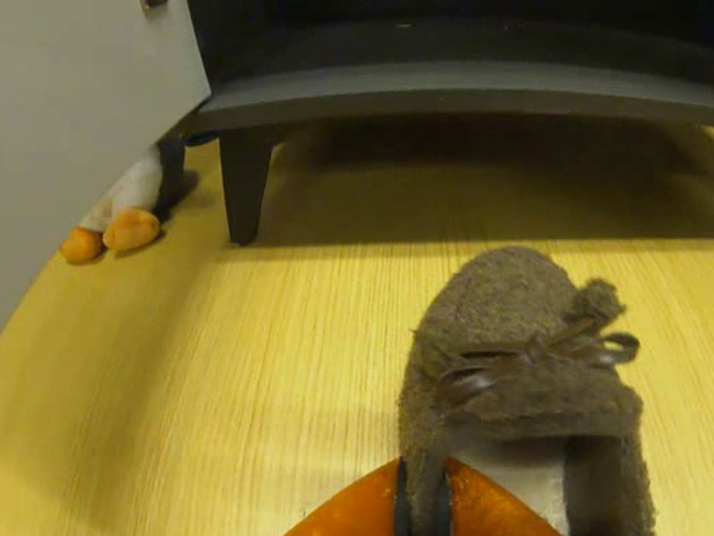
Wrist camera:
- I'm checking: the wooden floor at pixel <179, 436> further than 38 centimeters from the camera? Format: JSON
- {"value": false}
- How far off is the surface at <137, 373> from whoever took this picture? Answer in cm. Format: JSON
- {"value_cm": 27.2}
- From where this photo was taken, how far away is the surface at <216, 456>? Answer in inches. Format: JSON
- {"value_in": 8.6}
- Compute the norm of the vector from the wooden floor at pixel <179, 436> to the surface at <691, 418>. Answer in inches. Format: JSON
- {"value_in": 11.6}
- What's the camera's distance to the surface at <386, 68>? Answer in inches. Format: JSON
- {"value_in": 9.1}
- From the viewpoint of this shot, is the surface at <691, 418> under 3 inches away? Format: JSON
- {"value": false}
